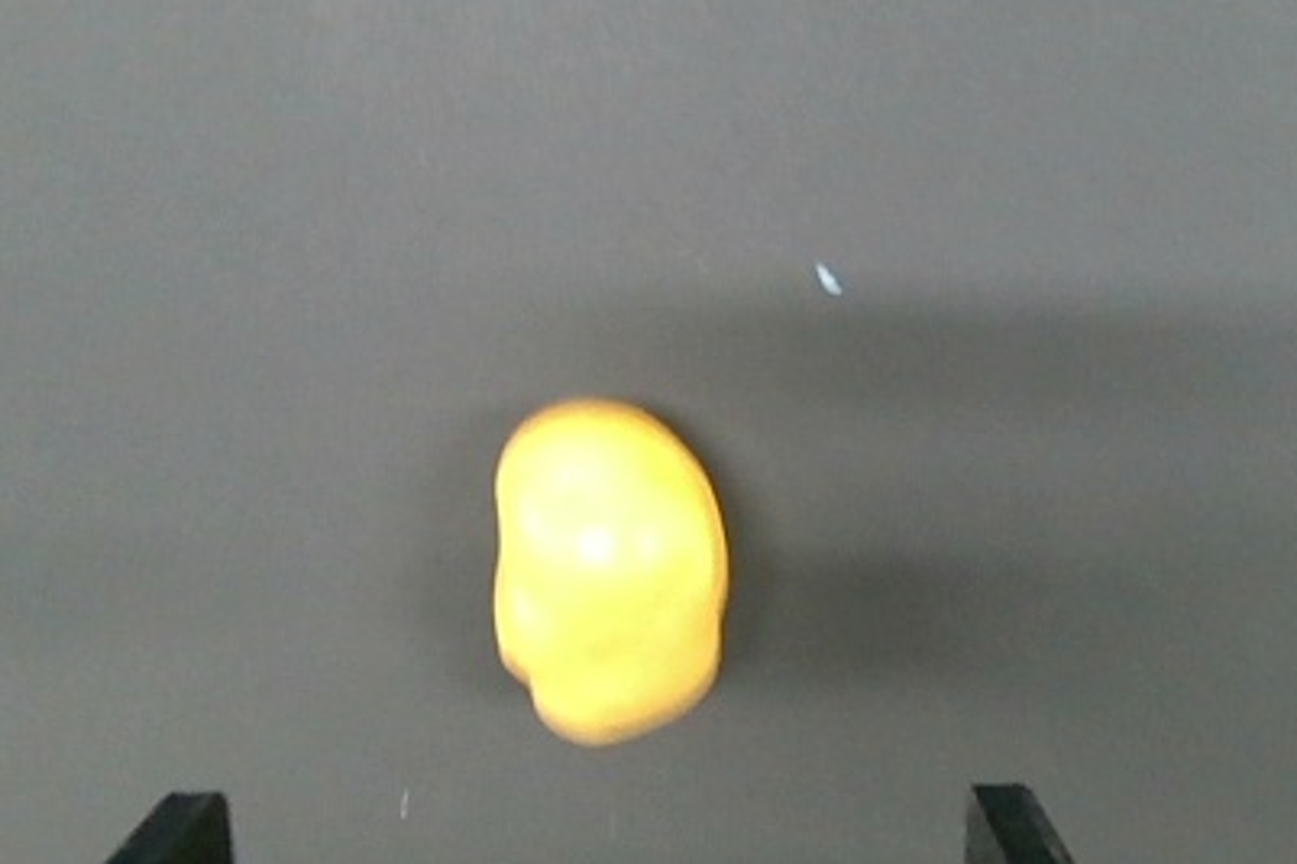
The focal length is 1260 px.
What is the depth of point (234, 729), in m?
0.40
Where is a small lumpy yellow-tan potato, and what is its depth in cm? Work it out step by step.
Pixel: (612, 577)
Edge pixels: (611, 402), (611, 742)
Apparent size = 742 - 402 = 340 px
Physical size ≈ 9.5 cm
Distance from the camera = focal length * physical size / apparent size = 1260 * 9.5 / 340 = 35.2 cm
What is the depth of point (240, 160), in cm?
35.0
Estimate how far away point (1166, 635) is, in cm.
38.6
